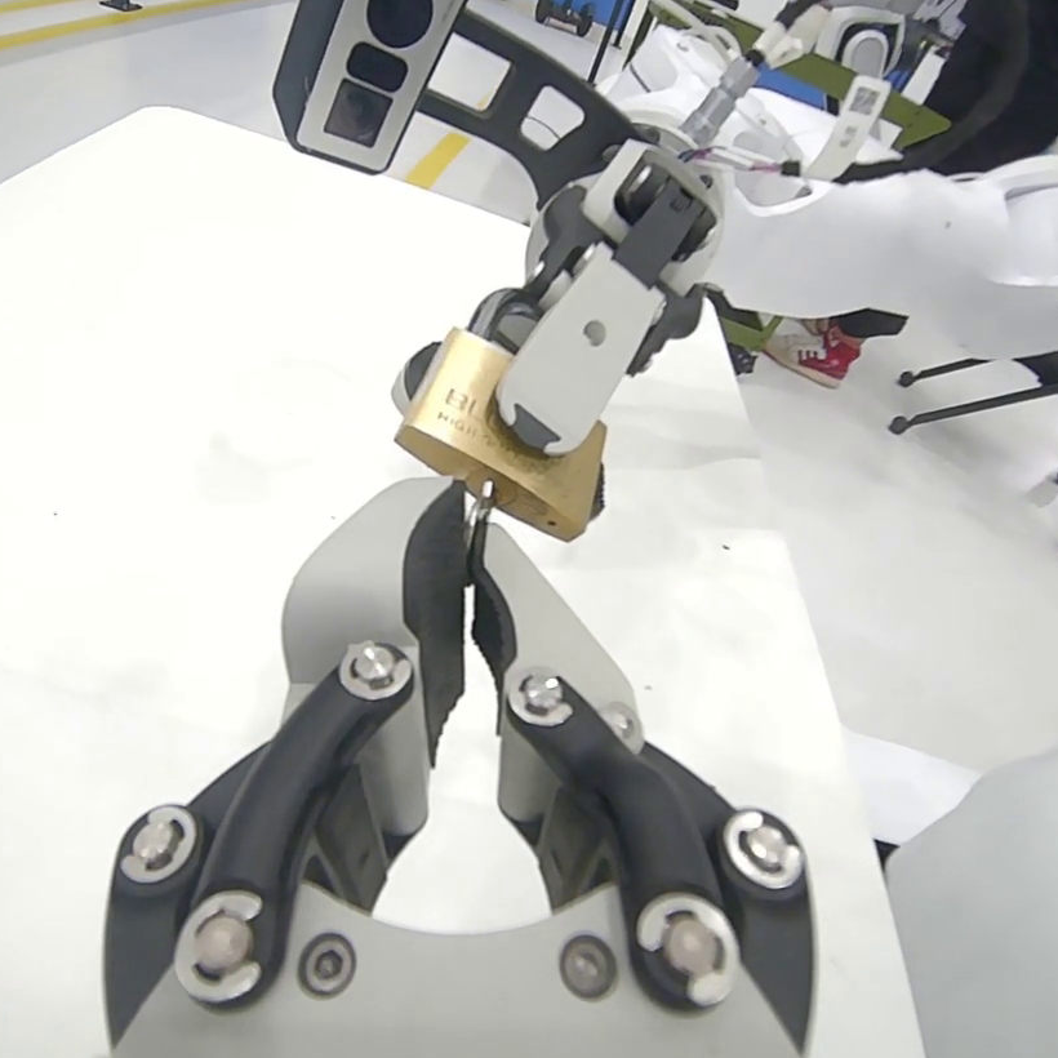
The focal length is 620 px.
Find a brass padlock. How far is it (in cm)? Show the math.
Pixel: (452, 429)
Edges: (422, 382), (596, 485)
Apparent size = sqrt((596 - 422)^2 + (485 - 382)^2) = 202 px
True size: about 4.3 cm
Depth = focal length * true size / apparent size = 620 * 4.3 / 202 = 13.2 cm
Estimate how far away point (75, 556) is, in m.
0.258
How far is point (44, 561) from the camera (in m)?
0.252
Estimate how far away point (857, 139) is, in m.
0.173
